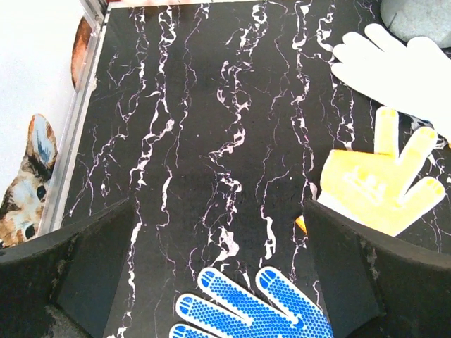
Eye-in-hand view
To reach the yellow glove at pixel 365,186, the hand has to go right.
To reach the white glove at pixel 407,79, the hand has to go right.
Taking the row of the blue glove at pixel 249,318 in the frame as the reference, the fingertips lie above it.
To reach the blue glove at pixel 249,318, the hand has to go right.
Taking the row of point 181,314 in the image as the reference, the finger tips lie above it.
